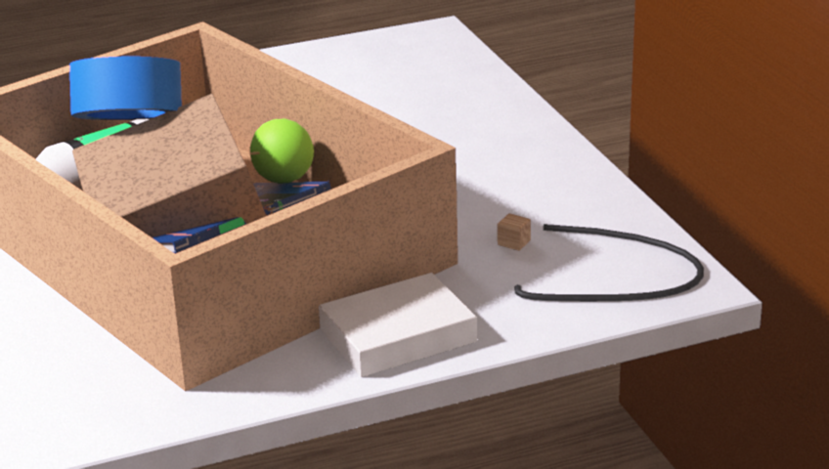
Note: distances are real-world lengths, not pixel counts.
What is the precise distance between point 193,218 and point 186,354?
161mm

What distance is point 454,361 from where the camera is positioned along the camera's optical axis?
4.541 ft

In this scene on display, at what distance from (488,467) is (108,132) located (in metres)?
0.915

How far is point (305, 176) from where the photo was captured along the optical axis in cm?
165.0

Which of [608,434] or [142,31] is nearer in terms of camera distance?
[608,434]

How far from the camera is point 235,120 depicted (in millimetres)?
1721

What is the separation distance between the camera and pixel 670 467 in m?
2.315

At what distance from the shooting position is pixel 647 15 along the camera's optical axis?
6.925 ft

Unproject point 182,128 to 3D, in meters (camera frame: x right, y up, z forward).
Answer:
(-0.214, 0.098, 1.524)

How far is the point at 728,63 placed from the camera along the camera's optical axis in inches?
76.33

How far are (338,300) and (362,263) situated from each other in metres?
0.040

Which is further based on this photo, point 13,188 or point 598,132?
point 598,132

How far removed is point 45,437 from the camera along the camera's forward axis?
1308mm

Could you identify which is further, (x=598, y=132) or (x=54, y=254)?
(x=598, y=132)

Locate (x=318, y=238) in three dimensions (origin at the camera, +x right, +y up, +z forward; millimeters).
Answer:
(-81, -4, 1392)

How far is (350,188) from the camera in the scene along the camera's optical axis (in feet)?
4.598

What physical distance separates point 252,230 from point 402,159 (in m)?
0.214

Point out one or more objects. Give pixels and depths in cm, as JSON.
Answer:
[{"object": "box", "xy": [397, 323], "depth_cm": 138.8}]
